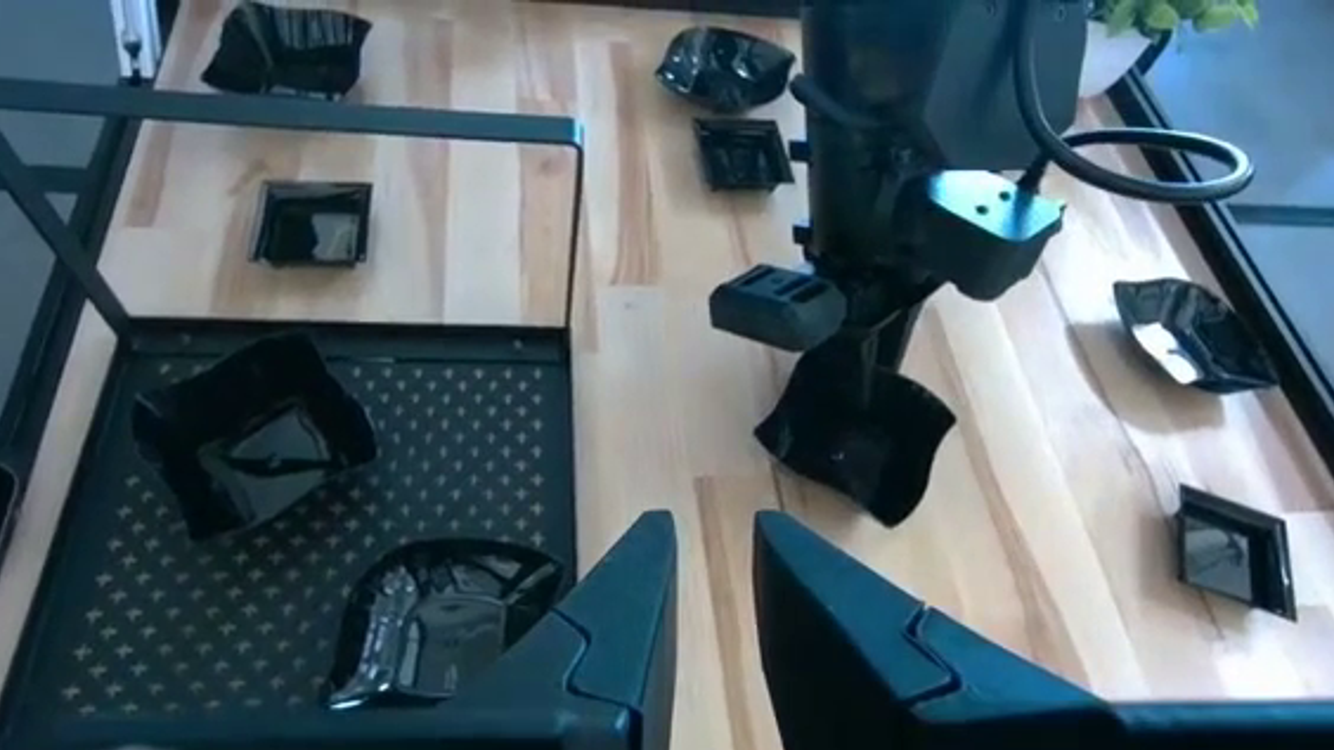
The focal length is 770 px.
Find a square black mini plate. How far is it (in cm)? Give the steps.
Location: (743, 154)
Edges: (701, 154), (786, 154)
Apparent size = 786 − 701 = 85 px
Physical size ≈ 5.9 cm
Depth = focal length × physical size / apparent size = 770 × 5.9 / 85 = 53.4 cm
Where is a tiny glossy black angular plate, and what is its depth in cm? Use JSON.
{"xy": [1233, 540], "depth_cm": 43.4}
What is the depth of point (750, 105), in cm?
55.3
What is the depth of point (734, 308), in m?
0.34
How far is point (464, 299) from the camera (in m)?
0.45
